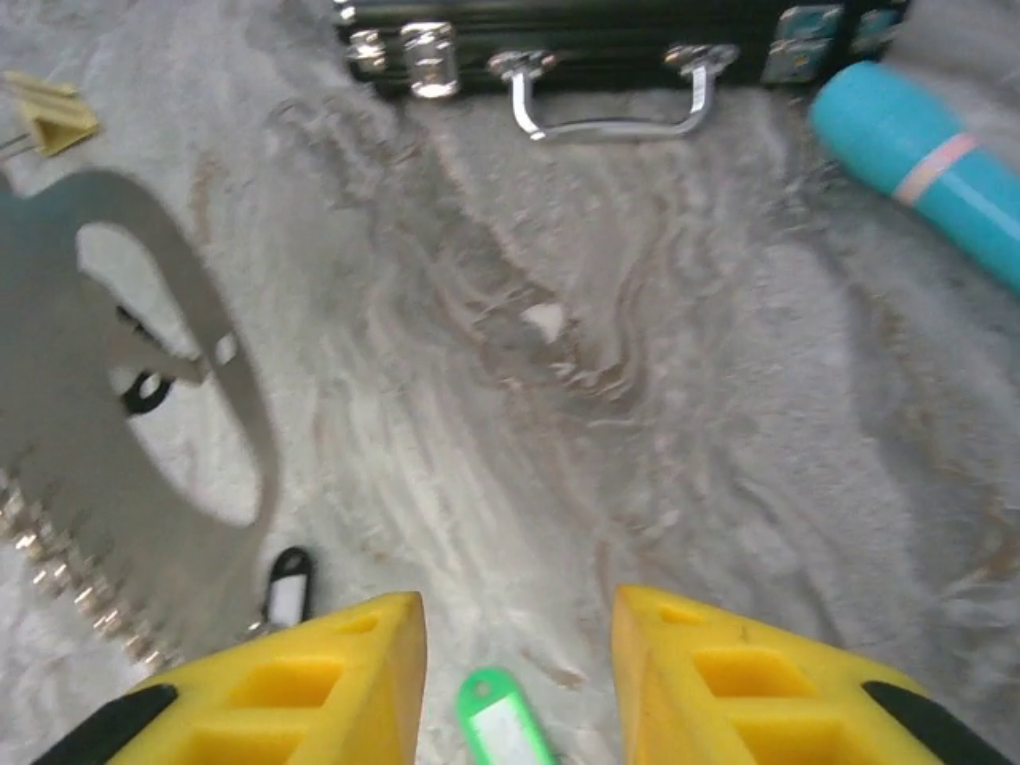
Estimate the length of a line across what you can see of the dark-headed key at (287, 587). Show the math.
Physical span ≈ 1.7 cm
Edge pixels: (267, 586), (312, 590)
Span in pixels = √((312 − 267)² + (590 − 586)²) = 45 px
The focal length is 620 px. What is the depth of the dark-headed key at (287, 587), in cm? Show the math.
Distance = focal length × physical span ÷ span in pixels = 620 × 1.7 ÷ 45 = 23.4 cm
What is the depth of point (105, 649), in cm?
23.1
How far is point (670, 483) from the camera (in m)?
0.248
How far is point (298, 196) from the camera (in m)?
0.336
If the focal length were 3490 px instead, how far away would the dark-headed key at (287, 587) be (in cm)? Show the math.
Distance = focal length × physical span ÷ span in pixels = 3490 × 1.7 ÷ 45 = 131.8 cm
